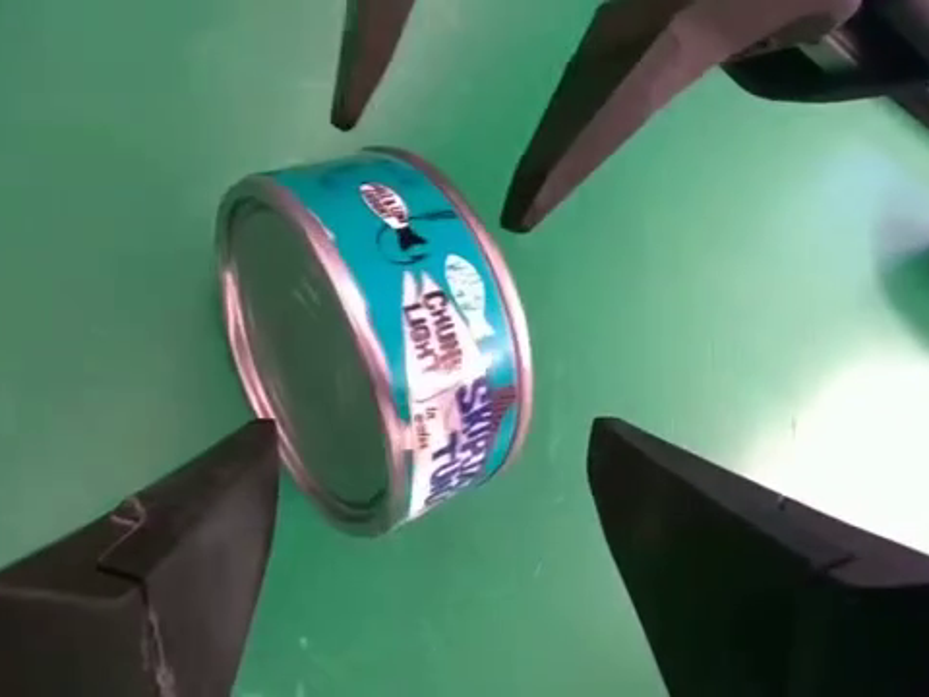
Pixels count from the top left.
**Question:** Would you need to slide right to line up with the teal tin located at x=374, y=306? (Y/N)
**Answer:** N

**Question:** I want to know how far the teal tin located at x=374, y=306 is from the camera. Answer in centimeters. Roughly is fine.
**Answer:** 11

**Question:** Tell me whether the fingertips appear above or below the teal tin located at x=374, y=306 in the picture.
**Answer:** below

